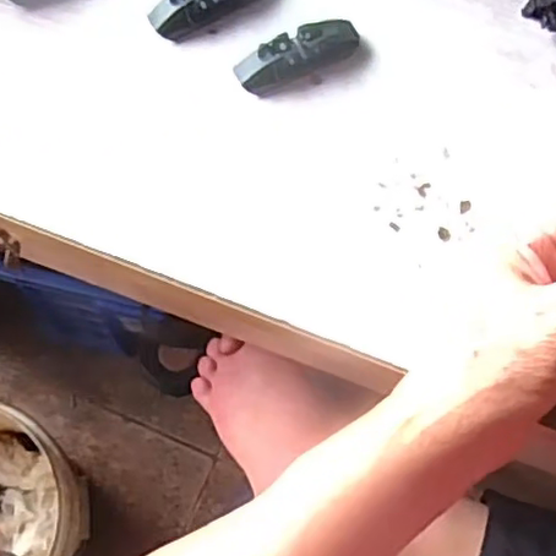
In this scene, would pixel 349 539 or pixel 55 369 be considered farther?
pixel 55 369

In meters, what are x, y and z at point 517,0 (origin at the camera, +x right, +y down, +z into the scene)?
(0.142, -0.164, 0.438)

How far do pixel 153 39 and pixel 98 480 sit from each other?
2.670 ft

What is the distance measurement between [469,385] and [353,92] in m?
0.20

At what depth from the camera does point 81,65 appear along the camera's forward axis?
41.1 centimetres

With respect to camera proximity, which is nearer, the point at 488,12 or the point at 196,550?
the point at 196,550

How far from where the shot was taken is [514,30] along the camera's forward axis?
1.416 ft

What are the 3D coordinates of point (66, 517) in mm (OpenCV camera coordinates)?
(-237, 269, 831)

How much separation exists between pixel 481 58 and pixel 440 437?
0.24 m

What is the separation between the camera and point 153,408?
3.627 feet

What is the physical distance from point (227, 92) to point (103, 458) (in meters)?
0.81

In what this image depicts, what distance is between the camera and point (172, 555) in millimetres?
310

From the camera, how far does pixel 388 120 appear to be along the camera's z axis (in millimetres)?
407

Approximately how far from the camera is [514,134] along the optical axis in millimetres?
409

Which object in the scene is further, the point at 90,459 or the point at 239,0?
the point at 90,459

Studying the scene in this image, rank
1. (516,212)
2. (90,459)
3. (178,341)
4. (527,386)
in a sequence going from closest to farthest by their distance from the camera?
1. (527,386)
2. (516,212)
3. (178,341)
4. (90,459)

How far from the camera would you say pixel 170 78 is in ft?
1.36

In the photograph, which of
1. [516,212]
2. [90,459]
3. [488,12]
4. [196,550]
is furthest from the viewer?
[90,459]

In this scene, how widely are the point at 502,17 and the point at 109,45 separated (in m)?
0.23

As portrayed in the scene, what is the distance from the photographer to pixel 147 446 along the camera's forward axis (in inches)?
43.16

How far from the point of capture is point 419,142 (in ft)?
1.33

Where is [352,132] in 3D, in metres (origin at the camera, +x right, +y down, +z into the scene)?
(0.040, -0.079, 0.404)

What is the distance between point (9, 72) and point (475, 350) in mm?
293
